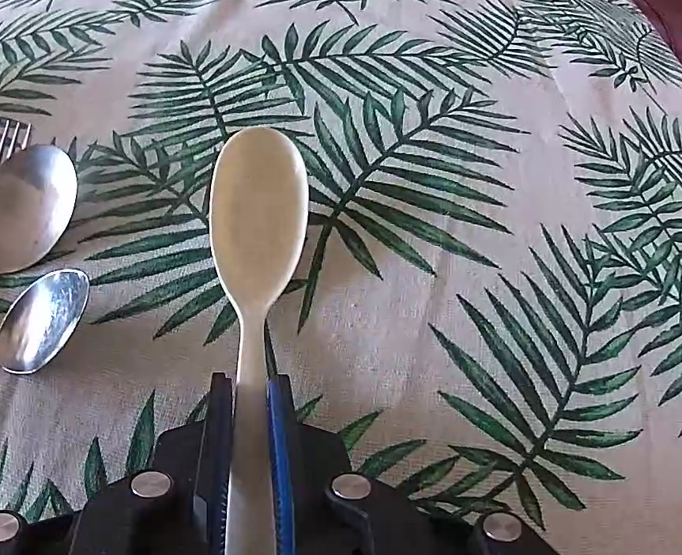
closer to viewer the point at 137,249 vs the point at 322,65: the point at 137,249
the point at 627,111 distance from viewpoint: 23.6 cm
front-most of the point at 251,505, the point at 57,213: the point at 251,505
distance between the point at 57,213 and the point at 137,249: 3.1 cm
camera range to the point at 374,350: 14.1 cm
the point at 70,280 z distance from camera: 13.0 cm
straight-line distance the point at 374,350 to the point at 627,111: 21.8 cm
